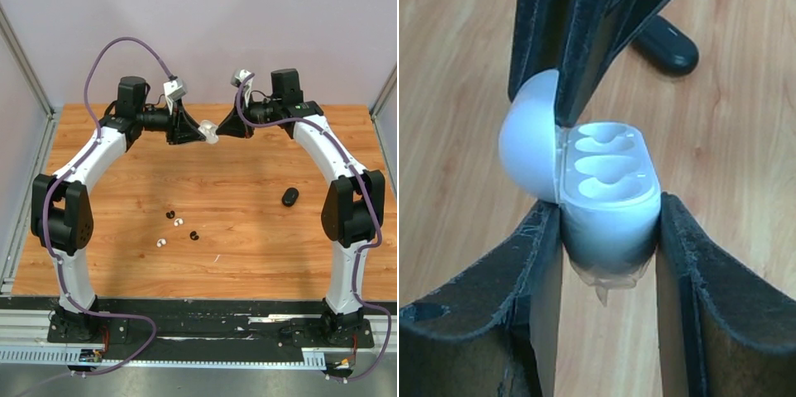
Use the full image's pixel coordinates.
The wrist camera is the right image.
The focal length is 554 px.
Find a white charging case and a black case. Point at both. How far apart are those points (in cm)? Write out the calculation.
White charging case: pixel (612, 200), depth ≈ 12.0 cm
Black case: pixel (666, 48), depth ≈ 46.4 cm
Gap across the image ≈ 9.9 cm
Depth gap = 46.4 − 12.0 = 34.4 cm
Distance = √(gap across the image² + depth gap²) = √(9.9² + 34.4²) = 35.8 cm
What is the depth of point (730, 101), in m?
0.478
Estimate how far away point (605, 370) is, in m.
0.353
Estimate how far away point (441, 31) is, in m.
0.449
